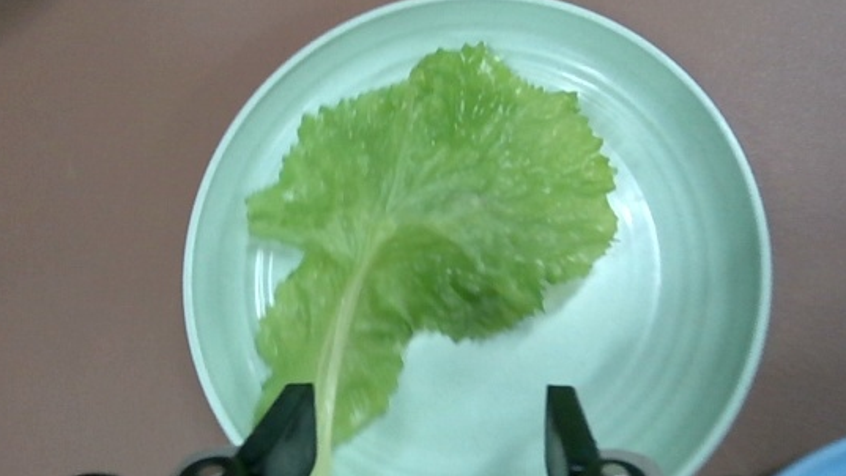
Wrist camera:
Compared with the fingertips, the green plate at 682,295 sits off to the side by 3.4 inches to the right.
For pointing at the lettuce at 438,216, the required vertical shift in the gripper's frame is up.
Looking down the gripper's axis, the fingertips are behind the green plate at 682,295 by 2.0 inches.
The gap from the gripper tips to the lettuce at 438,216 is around 2.8 inches.
